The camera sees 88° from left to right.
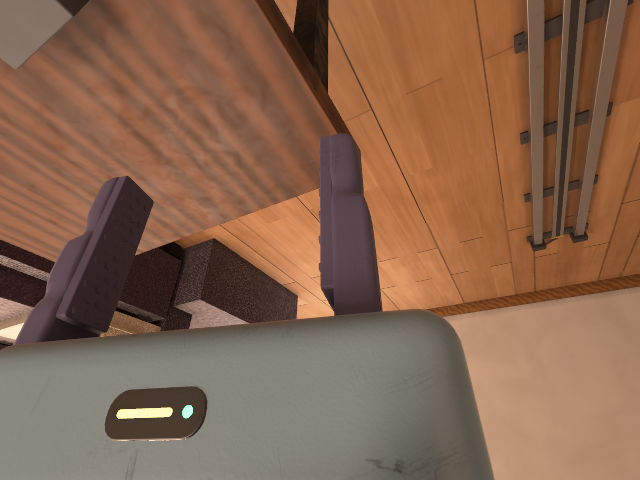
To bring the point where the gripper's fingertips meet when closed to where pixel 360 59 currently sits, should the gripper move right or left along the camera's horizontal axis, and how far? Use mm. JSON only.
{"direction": "right", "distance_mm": 133}

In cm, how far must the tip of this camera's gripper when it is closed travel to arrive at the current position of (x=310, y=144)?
30.8

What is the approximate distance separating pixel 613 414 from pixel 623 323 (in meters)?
0.591

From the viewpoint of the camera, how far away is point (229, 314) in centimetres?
195.4

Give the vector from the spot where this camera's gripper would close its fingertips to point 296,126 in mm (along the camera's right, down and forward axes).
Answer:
(-29, -104, 273)

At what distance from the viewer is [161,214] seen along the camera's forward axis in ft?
1.750

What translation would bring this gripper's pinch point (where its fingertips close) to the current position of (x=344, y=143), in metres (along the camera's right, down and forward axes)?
(0.007, -0.001, -0.012)

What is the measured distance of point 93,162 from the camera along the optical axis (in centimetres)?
44.1

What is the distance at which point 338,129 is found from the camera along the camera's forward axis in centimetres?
40.0

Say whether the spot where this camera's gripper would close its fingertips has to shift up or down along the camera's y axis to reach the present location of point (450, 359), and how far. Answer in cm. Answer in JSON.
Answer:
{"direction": "down", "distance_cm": 4.8}

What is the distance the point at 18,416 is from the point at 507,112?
4.934 ft

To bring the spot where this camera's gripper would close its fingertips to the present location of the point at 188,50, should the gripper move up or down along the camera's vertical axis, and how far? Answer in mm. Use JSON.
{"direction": "up", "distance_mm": 152}

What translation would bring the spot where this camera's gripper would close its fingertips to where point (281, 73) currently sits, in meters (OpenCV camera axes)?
(-0.040, -0.139, 0.220)

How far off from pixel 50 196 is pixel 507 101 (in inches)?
54.27

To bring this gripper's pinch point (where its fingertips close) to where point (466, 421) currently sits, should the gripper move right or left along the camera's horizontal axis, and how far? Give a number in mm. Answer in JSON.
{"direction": "right", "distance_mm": 20}

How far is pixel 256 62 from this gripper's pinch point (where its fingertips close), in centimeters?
26.4

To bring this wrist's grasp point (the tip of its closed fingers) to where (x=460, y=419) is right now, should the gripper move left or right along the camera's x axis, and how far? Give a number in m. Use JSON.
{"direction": "right", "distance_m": 0.019}

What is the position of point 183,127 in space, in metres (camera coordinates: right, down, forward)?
(-0.162, -0.133, 0.392)

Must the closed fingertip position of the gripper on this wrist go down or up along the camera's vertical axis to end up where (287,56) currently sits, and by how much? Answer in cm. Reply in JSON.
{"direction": "up", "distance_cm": 14.8}

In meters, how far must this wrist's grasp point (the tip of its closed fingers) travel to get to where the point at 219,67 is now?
0.278
